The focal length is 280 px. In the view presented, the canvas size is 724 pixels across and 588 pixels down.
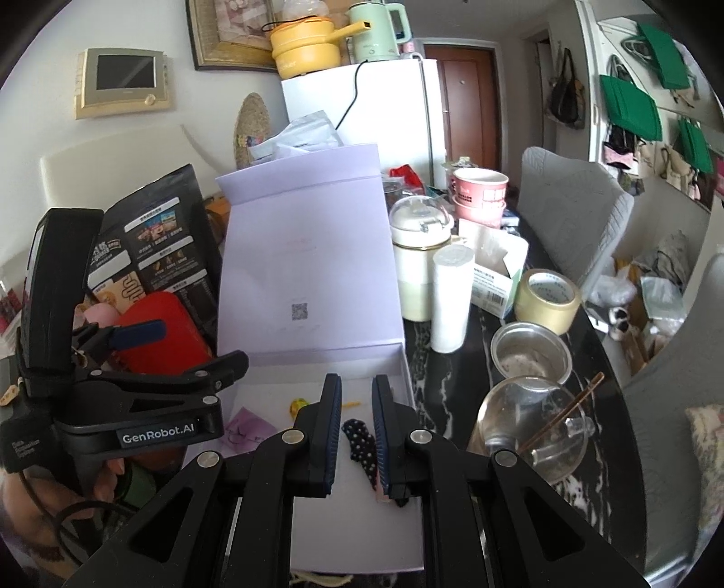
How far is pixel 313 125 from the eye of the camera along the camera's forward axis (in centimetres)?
42.4

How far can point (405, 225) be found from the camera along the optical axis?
0.311 metres

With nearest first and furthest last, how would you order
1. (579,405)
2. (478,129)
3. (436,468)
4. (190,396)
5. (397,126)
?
(436,468), (190,396), (579,405), (397,126), (478,129)

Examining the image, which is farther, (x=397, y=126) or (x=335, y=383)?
(x=397, y=126)

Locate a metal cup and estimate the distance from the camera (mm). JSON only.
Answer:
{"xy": [532, 357], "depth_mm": 295}

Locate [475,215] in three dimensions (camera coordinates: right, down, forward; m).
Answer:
(0.178, -0.139, 0.372)

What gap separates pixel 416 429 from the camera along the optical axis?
0.085m

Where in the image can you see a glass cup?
(529, 429)

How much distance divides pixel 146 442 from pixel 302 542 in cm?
19.5

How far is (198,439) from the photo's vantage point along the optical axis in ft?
0.324

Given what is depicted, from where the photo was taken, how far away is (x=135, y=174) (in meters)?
0.343

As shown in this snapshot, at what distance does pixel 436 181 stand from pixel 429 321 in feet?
2.171

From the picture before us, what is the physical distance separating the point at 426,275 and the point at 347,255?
97 millimetres

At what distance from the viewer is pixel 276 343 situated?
12.00 inches

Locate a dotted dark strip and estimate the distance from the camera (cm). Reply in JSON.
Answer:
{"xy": [362, 445], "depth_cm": 24.2}

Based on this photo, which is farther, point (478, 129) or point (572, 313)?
point (478, 129)

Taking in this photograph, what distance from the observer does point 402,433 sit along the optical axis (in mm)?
84

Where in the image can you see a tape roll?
(548, 298)

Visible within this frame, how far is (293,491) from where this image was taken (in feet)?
0.222

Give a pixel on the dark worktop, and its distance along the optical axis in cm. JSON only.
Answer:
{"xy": [452, 385], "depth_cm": 30.7}

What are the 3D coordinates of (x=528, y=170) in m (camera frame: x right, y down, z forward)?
(0.474, -0.380, 0.589)

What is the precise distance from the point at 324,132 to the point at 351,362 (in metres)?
0.407
